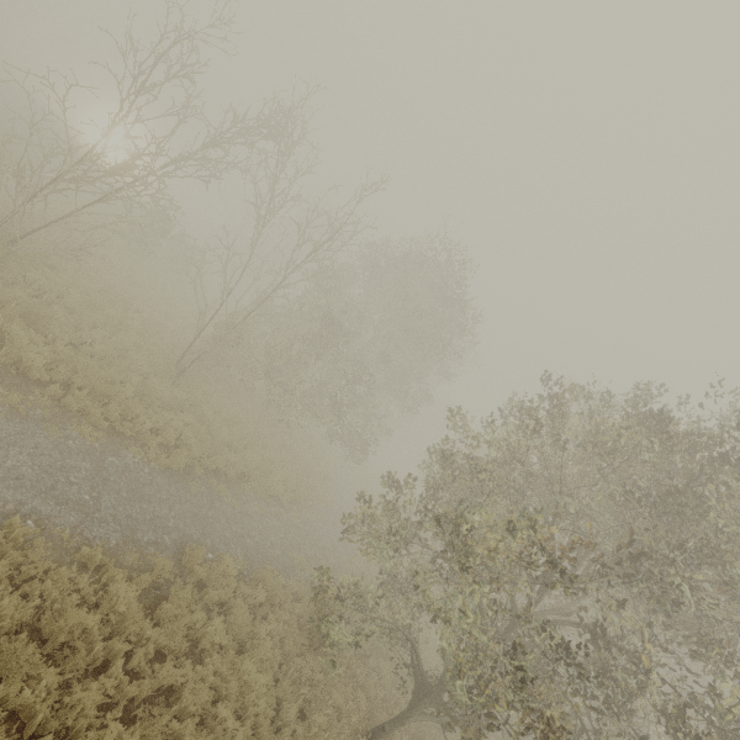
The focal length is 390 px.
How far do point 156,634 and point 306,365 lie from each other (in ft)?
46.5

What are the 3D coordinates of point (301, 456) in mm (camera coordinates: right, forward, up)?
(-3773, 21549, -4779)

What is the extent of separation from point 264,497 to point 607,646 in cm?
1185

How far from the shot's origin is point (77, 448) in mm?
9164

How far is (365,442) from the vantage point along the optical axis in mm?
23548

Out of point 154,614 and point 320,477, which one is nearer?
point 154,614

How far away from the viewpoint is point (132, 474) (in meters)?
10.2

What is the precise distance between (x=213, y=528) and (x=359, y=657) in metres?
6.36

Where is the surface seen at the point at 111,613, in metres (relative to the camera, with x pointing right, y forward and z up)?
(-4.51, 6.78, -4.25)

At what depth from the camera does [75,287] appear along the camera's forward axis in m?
13.5

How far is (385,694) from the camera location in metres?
11.7

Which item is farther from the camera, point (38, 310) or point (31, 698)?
point (38, 310)

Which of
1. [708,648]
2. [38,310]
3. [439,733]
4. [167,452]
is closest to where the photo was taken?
[708,648]

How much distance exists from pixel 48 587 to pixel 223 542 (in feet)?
17.5

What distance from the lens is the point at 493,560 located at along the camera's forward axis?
26.3 ft

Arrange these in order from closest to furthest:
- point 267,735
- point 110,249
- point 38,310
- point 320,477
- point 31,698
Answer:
point 31,698, point 267,735, point 38,310, point 110,249, point 320,477

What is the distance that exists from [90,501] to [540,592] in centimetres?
1052

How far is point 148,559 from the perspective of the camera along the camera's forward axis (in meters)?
8.73

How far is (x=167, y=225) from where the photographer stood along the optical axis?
2231 cm

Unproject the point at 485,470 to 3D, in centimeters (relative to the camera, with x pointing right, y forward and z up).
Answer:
(282, 972, -247)
